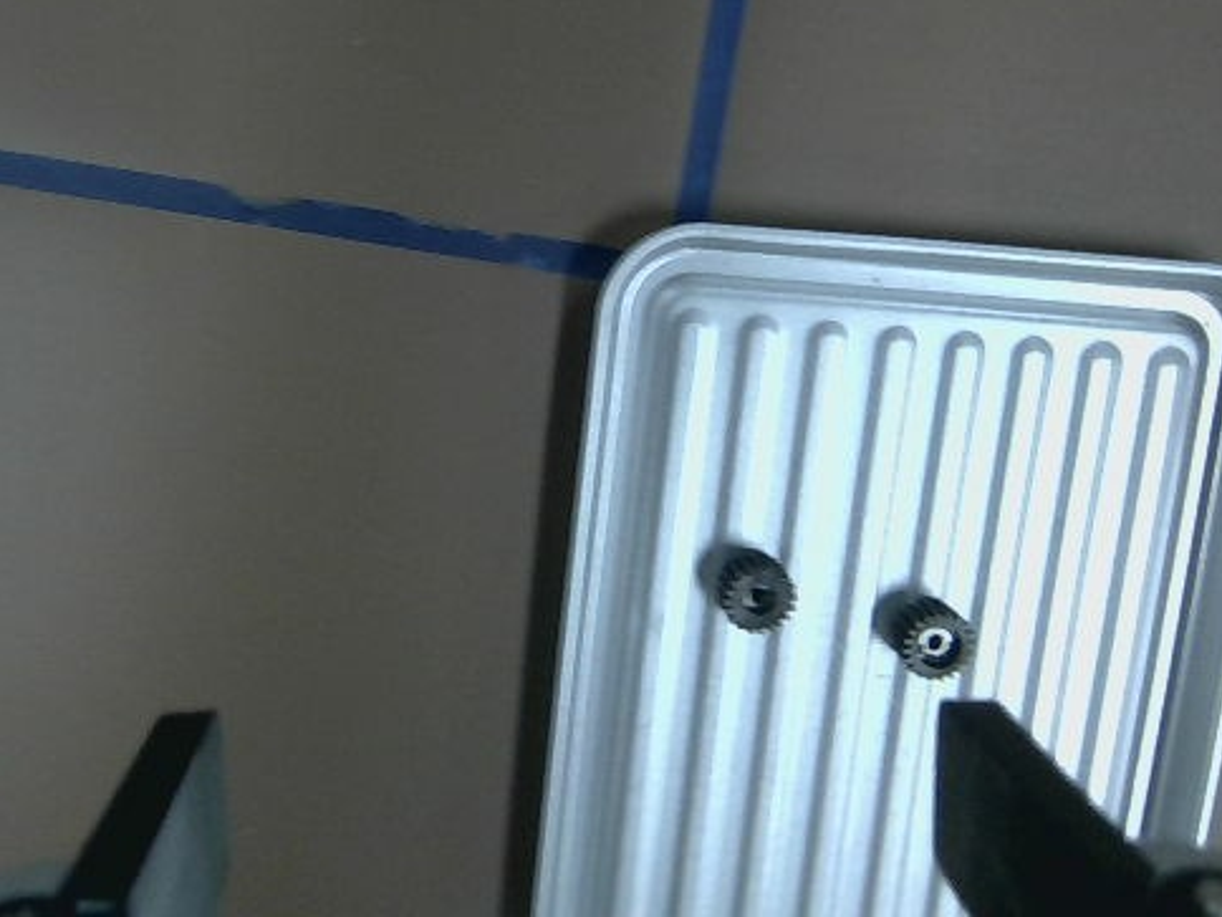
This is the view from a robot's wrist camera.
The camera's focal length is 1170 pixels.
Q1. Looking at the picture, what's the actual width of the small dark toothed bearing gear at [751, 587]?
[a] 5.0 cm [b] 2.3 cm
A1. [b]

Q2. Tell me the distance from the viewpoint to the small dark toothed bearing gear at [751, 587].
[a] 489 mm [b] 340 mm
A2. [b]

